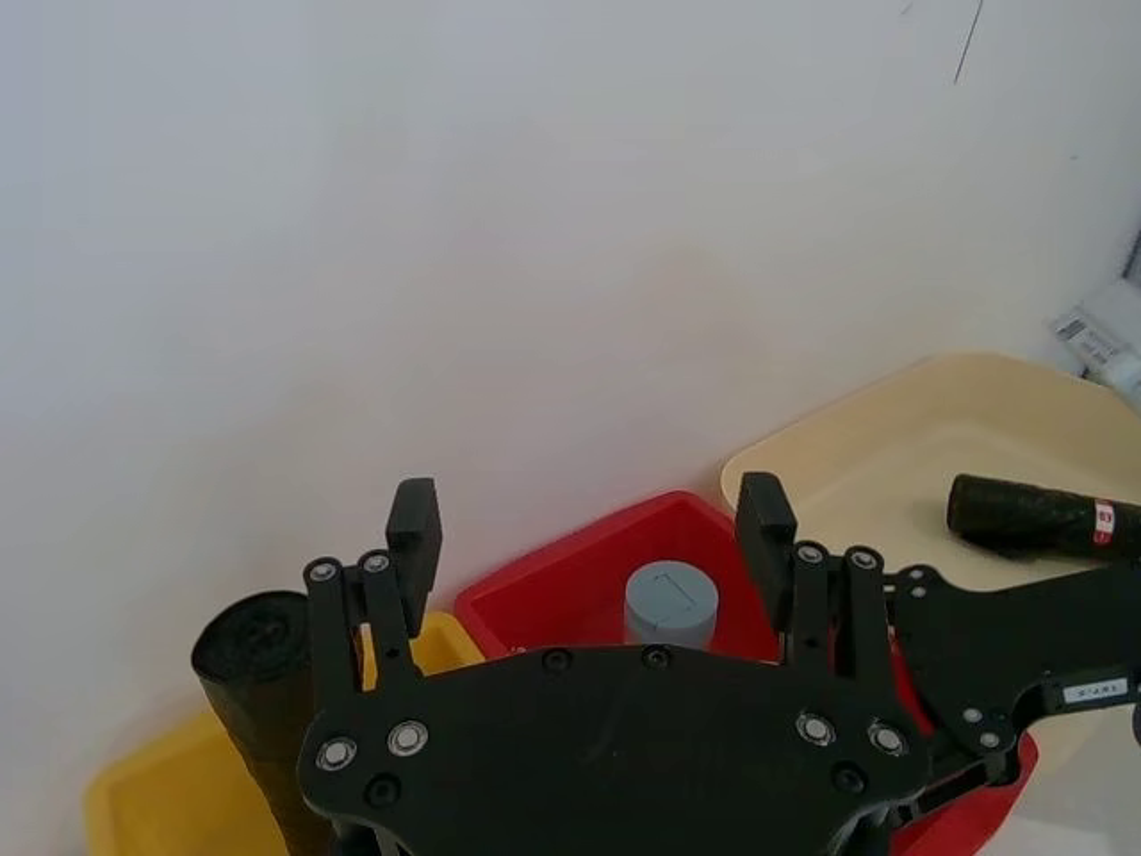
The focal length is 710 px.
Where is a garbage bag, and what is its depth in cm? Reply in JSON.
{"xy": [1026, 514], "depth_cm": 47.7}
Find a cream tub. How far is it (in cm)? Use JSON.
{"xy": [892, 430], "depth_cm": 57.9}
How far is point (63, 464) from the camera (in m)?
0.270
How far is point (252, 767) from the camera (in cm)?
26.4
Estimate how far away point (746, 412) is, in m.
0.493
